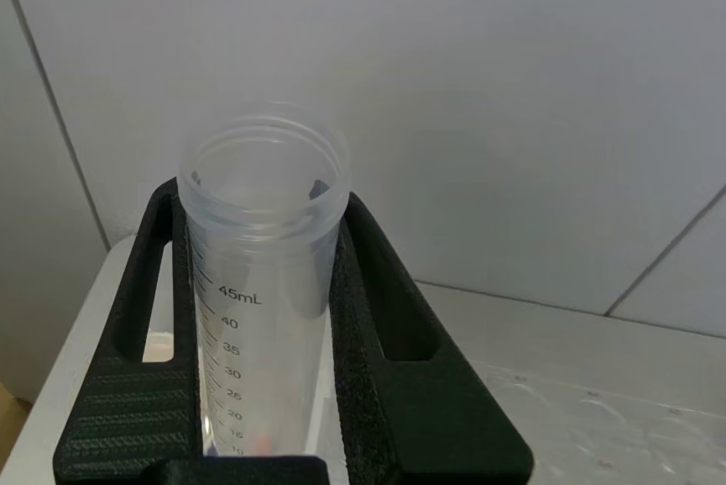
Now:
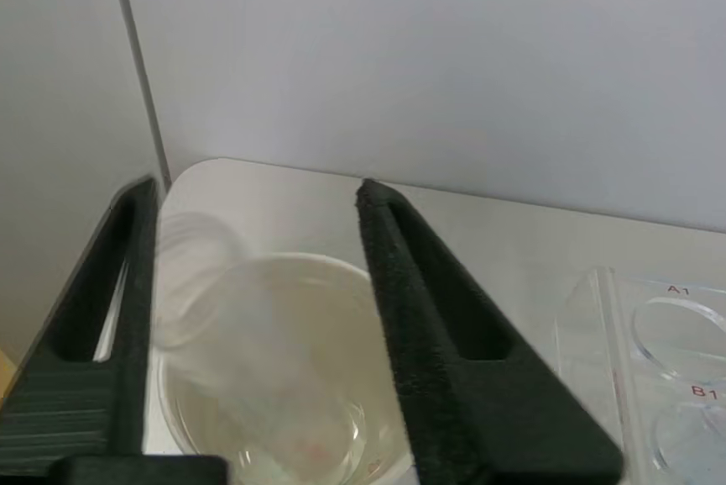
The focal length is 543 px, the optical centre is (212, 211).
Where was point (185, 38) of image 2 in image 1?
[110, 158]
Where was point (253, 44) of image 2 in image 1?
[157, 166]
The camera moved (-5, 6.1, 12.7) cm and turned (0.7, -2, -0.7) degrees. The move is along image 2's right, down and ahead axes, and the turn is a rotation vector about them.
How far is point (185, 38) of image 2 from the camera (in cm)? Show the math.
Same point in image 1: (110, 158)
Lens distortion: small
Corrected for the turn = (110, 158) rotated by (-0.7, 2, 0.7) degrees = (130, 164)
Shift in y = 164 - 38 = 126 px
Pixels from centre = 164 - 211 = -47 px
Depth = (focal length * move down - pixels from centre * move ahead) / shift = (543 * 6.1 - (-47) * 12.7) / 126 = (3312.3 - (-596.9)) / 126 = 3909.2 / 126 = 31.0 cm
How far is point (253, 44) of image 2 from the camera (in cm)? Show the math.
Same point in image 1: (157, 166)
Lens distortion: small
Corrected for the turn = (157, 166) rotated by (-0.7, 2, 0.7) degrees = (177, 172)
Shift in y = 172 - 44 = 128 px
Pixels from centre = 172 - 211 = -39 px
Depth = (focal length * move down - pixels from centre * move ahead) / shift = (543 * 6.1 - (-39) * 12.7) / 128 = (3312.3 - (-495.3)) / 128 = 3807.6 / 128 = 29.7 cm
